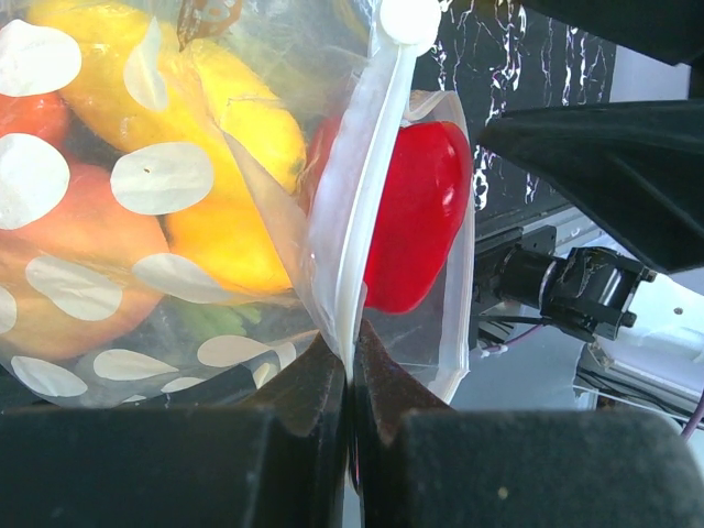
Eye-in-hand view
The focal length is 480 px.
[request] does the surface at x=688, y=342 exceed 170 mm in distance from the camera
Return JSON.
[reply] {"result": true}
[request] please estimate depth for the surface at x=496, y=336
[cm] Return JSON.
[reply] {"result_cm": 58.3}
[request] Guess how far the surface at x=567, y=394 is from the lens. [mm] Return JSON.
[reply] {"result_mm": 788}
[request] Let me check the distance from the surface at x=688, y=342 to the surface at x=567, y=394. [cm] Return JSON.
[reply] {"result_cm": 42.2}
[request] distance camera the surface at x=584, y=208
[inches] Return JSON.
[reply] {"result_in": 6.1}
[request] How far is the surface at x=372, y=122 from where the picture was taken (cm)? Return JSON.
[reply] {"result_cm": 10.5}
